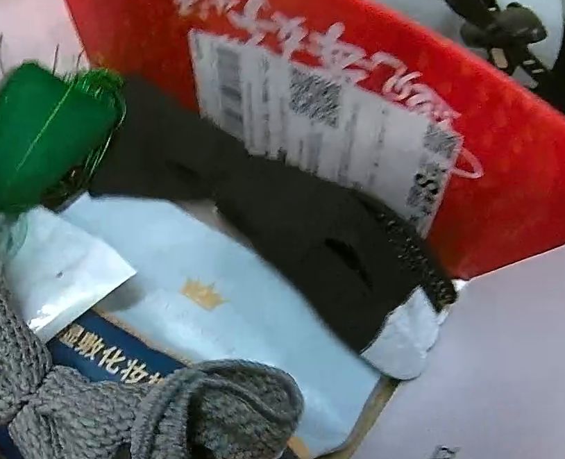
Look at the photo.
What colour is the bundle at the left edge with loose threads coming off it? The bundle with loose threads is green.
what is distance of the pale blue packet at pixel 221,299 to the camera Around 0.218 meters
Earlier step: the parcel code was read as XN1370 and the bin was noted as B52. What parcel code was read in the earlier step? The parcel code was read as XN1370.
depth check: the spot at pixel 279,213 vs the red box at pixel 534,160, which is farther The spot at pixel 279,213
In the actual world, the red box at pixel 534,160 is how far from the pale blue packet at pixel 221,299? Around 0.140 meters
Could you estimate how far the shipping label at pixel 325,119 is from the camera? Around 0.225 meters
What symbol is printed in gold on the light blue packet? A crown
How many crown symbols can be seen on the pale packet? There is one crown symbol on the packet.
